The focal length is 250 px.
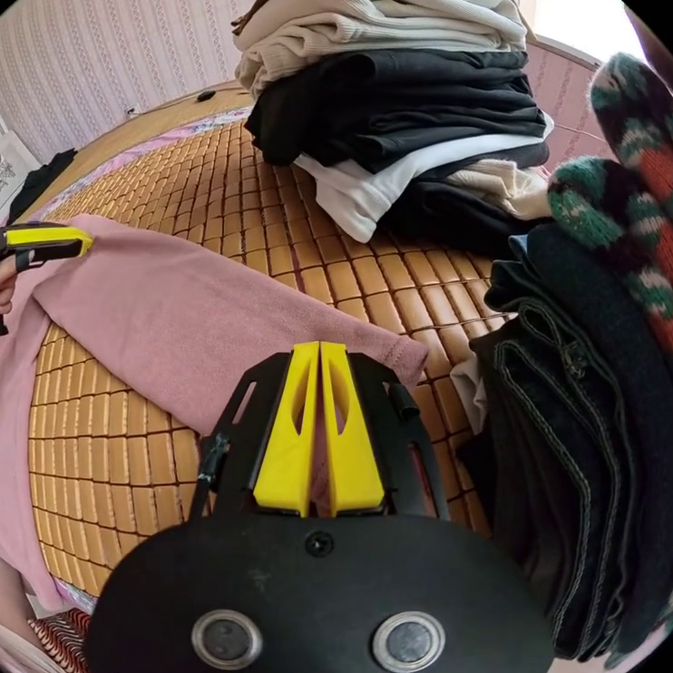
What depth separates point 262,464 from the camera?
0.210ft

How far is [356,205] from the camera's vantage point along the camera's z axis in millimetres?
168

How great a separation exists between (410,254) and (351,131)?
0.109 metres

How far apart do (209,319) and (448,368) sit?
0.173 m

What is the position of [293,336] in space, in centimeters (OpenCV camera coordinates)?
(-2.9, 0.0, 16.7)

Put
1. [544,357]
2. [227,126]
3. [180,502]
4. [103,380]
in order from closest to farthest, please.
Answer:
[544,357], [180,502], [103,380], [227,126]

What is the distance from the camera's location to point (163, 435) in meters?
0.139

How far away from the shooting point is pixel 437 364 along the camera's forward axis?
16.1cm

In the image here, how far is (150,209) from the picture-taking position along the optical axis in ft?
0.881

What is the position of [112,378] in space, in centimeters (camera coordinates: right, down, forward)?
(-18.2, 3.3, 15.6)

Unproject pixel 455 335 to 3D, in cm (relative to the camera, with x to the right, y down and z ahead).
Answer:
(8.5, -0.1, 17.1)

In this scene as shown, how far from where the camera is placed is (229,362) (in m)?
0.159

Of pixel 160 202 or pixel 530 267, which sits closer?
pixel 530 267

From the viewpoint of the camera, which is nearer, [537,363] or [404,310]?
[537,363]

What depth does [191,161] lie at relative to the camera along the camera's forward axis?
32.8cm

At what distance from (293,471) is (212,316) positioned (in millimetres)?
146

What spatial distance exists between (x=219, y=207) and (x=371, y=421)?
284 mm

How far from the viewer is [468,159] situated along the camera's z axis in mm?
164

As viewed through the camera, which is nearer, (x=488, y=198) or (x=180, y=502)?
(x=180, y=502)

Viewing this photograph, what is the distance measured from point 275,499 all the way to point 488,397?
0.362ft

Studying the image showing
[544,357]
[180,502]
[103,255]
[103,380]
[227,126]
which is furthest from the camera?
[227,126]

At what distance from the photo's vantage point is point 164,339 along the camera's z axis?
6.56 inches

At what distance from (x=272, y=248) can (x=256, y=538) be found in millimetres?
211
